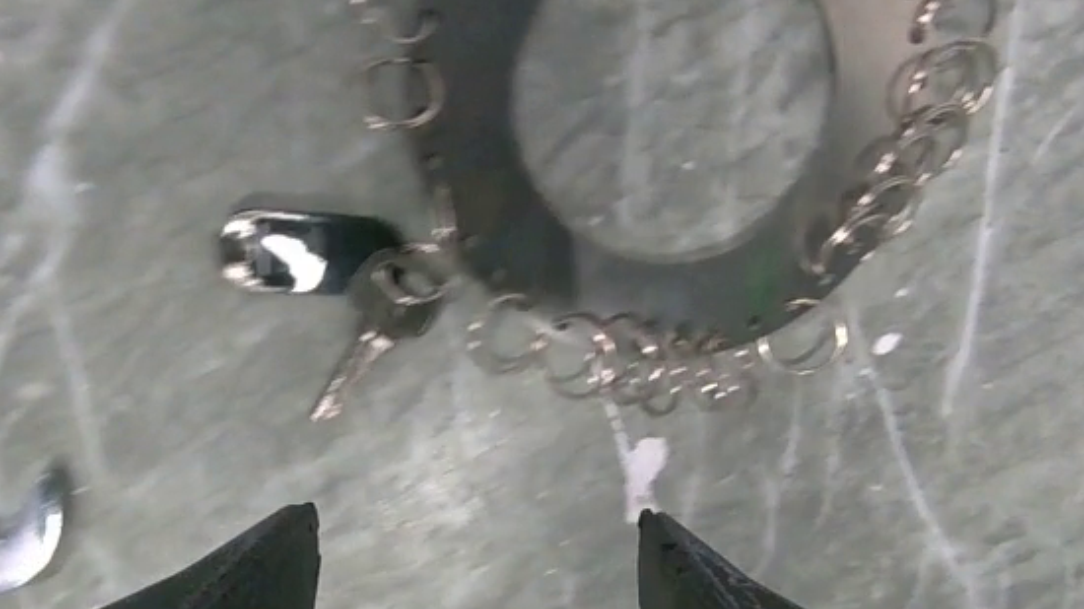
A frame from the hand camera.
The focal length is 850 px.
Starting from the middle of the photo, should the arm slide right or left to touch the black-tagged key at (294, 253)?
left
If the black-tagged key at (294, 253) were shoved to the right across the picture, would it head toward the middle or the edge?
the middle
